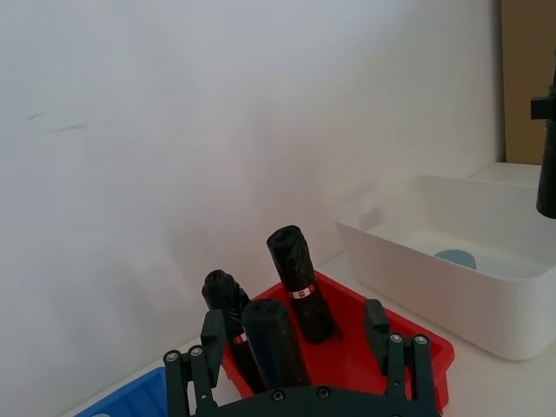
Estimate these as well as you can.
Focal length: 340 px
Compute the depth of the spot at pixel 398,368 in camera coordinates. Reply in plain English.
Looks like 14.2 cm.
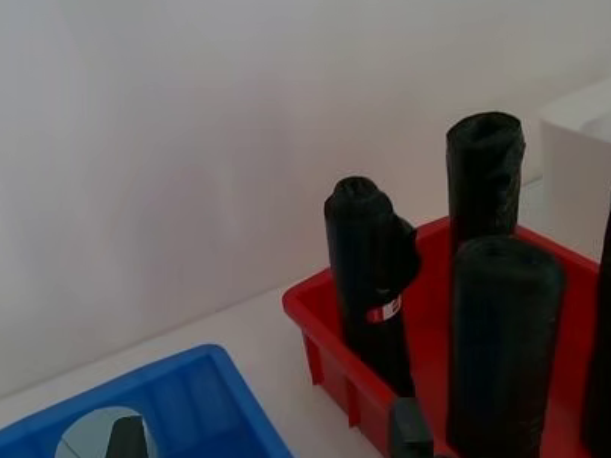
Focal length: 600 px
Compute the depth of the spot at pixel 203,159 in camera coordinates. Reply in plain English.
Looks like 43.5 cm.
